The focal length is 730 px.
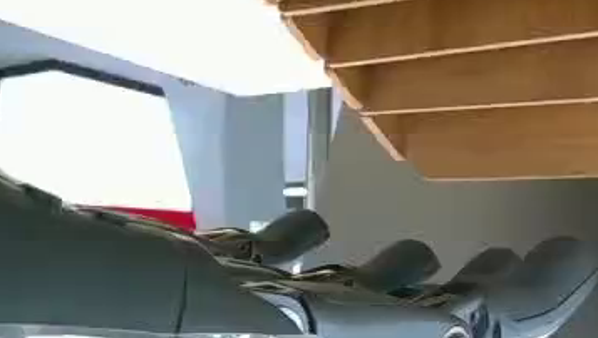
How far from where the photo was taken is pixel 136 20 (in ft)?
1.760

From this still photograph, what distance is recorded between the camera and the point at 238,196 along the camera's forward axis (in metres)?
1.520

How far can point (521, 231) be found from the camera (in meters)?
0.285

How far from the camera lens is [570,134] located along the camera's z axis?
223mm

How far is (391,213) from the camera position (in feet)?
1.053
